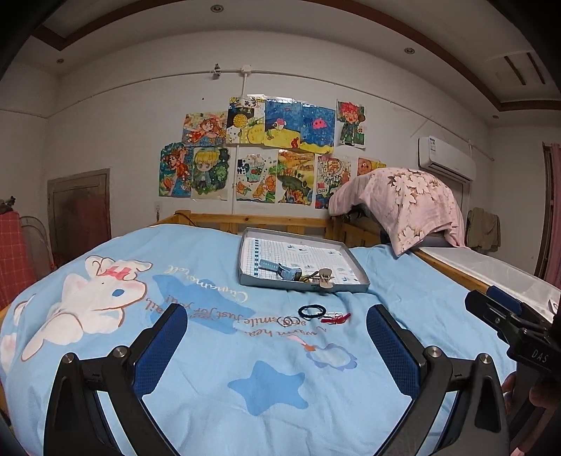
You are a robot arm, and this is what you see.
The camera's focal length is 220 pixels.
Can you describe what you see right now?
I see a bedroom with a large bed covered in a blue cartoon-print sheet, a grey tray and a few small items on it, colourful drawings on the white wall behind, and gripper jaws in the foreground.
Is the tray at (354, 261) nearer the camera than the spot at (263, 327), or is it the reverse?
the spot at (263, 327)
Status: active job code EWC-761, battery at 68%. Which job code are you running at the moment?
The active job code is EWC-761.
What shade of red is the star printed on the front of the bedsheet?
The star is blue, not red.
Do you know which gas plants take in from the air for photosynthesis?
Plants take in carbon dioxide for photosynthesis.
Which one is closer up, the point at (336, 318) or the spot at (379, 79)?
the point at (336, 318)
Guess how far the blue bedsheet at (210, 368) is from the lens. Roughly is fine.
~23 cm
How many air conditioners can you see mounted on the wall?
There is one air conditioner on the wall.
